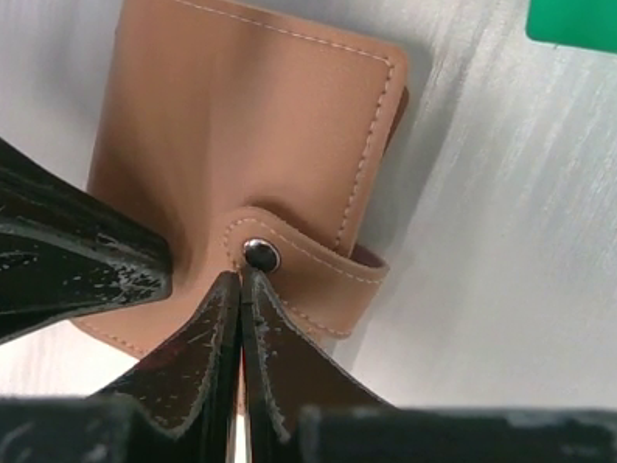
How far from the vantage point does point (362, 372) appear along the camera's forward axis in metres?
0.169

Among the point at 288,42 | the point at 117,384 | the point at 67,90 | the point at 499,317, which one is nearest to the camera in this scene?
the point at 117,384

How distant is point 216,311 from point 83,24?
10.9cm

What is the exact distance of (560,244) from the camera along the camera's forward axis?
0.465 ft

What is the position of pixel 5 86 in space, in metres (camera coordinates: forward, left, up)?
(0.190, 0.100, 0.048)

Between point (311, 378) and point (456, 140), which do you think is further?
point (456, 140)

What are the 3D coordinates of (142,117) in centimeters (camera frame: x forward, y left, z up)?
(15.2, 4.3, 2.9)

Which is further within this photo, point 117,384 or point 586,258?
point 586,258

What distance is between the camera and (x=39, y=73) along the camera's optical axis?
18.3 cm

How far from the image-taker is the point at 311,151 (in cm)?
13.7

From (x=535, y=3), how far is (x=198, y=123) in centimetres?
7.9

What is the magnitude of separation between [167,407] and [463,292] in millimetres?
98

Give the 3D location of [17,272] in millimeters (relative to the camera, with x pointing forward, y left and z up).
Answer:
(138, 68, -10)

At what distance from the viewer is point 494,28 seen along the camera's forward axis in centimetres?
13.4

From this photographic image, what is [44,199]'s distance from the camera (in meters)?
0.132

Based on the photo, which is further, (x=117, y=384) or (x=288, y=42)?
(x=288, y=42)

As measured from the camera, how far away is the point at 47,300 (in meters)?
0.147

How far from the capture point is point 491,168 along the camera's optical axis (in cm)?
14.3

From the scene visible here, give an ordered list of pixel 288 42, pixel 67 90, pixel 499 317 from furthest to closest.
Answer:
pixel 67 90 → pixel 499 317 → pixel 288 42

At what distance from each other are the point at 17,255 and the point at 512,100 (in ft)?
0.383

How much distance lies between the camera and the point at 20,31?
0.182 metres

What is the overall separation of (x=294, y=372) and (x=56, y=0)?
0.473 feet

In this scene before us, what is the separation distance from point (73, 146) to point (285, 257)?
3.37 inches
